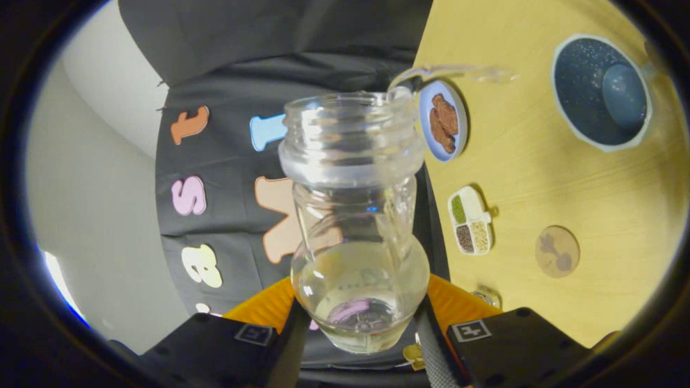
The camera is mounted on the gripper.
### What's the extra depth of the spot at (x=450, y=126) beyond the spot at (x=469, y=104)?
The spot at (x=450, y=126) is farther by 72 mm.

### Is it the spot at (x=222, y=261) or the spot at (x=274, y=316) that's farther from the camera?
The spot at (x=222, y=261) is the more distant one.

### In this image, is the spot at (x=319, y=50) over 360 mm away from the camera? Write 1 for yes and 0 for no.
1

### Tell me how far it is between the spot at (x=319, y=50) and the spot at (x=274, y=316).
Somewhere around 1093 mm.

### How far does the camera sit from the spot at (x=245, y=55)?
About 841 mm.

